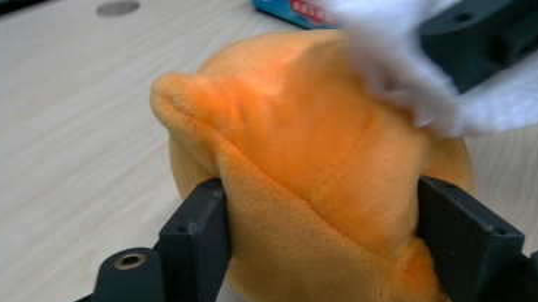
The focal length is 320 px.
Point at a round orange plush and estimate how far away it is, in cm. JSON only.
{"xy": [315, 191], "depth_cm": 7.8}
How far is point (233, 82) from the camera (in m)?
0.086
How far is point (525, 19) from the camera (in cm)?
7.5
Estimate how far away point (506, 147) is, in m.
0.223
